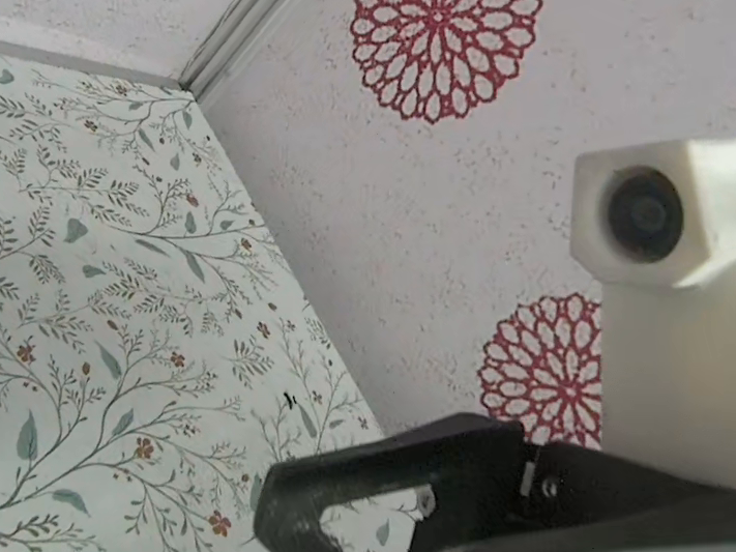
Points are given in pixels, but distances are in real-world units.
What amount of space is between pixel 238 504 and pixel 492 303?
1.086ft

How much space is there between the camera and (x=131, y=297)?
56.6 cm

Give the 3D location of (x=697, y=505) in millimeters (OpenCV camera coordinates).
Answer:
(58, 38, 144)

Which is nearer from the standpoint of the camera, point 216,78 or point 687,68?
point 687,68

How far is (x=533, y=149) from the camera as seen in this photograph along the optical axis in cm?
71.1

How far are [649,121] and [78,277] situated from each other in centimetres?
51.1

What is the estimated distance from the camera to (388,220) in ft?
2.592

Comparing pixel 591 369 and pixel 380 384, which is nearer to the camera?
pixel 591 369

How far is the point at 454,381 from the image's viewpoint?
0.765 metres

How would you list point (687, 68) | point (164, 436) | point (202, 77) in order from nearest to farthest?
point (164, 436)
point (687, 68)
point (202, 77)

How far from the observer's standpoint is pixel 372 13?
77.8 cm

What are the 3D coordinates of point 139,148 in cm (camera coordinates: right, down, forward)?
(-24.3, -12.5, 68.9)

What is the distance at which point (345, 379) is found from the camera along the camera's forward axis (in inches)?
29.27

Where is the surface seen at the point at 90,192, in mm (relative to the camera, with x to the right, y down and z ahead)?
(-256, -72, 596)

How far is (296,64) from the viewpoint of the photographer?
0.830 meters

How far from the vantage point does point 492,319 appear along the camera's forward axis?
2.435ft

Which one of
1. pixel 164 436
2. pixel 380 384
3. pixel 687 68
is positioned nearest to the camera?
pixel 164 436

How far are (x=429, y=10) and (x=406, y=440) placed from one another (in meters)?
0.649

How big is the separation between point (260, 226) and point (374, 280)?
141 millimetres

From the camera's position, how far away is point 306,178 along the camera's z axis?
83.4 cm

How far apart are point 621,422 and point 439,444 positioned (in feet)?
0.176

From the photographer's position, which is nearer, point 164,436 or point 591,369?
point 164,436

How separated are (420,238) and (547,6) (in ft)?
0.814
